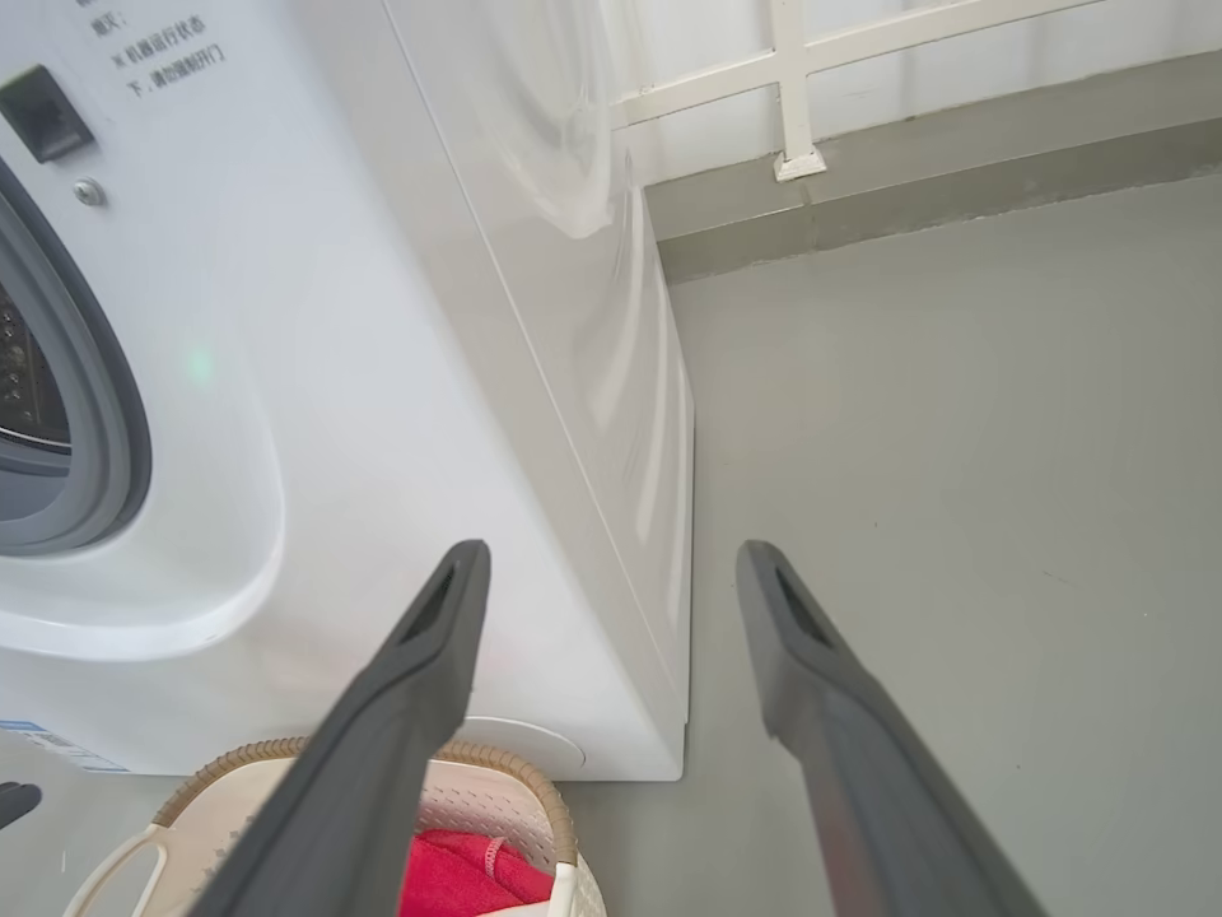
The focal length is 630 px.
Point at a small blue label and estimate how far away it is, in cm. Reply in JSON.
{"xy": [54, 745], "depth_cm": 58.7}
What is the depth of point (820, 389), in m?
0.763
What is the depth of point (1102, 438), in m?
0.581
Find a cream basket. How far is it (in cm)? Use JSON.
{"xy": [505, 760], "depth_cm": 36.5}
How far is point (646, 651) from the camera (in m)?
0.389
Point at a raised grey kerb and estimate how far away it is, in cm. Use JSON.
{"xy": [989, 166], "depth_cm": 87.1}
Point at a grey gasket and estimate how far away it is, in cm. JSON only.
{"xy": [85, 383], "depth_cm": 25.4}
